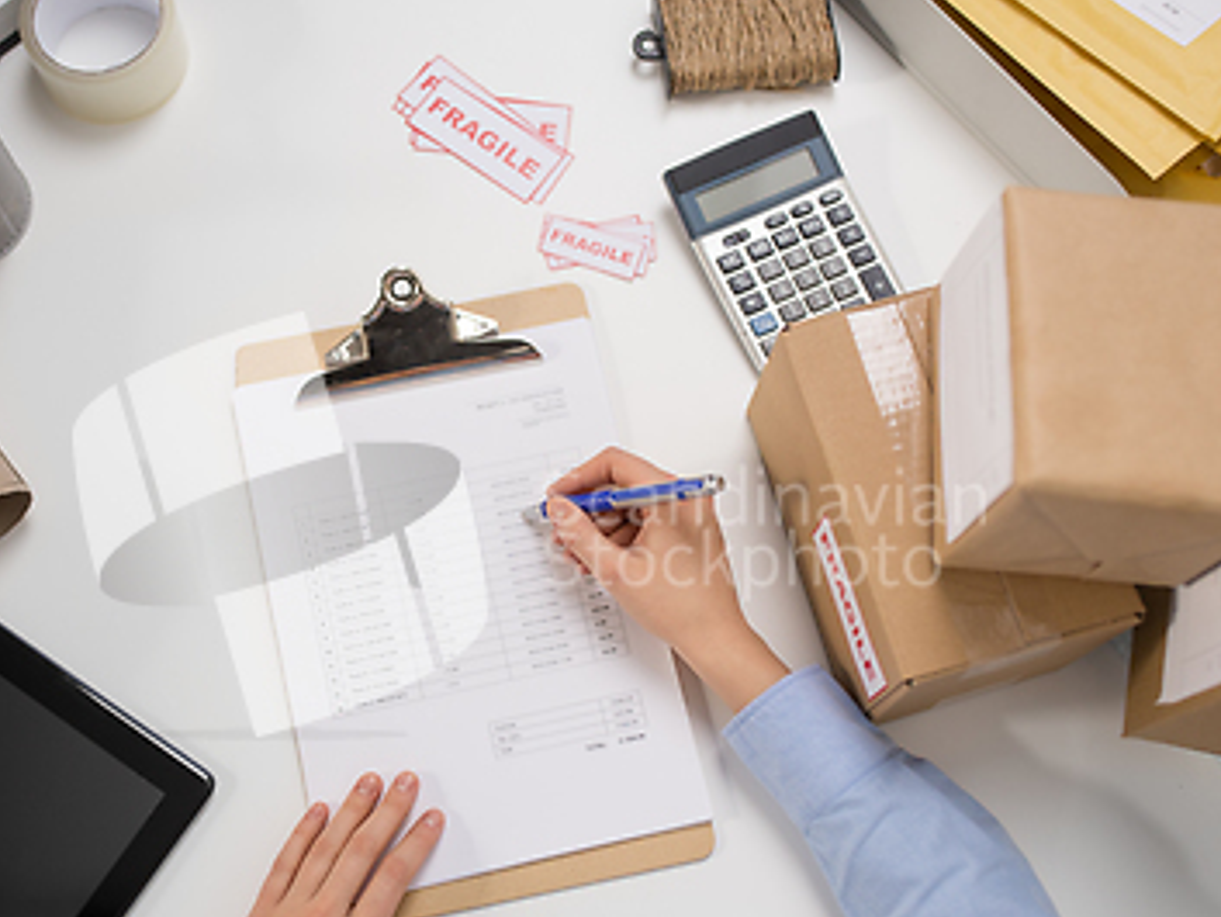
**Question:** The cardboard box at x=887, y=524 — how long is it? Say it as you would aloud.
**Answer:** Nineteen centimetres

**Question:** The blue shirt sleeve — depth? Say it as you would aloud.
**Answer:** Fifty-seven centimetres

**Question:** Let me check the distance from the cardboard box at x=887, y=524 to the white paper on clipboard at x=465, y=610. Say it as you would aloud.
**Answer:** Twenty-two centimetres

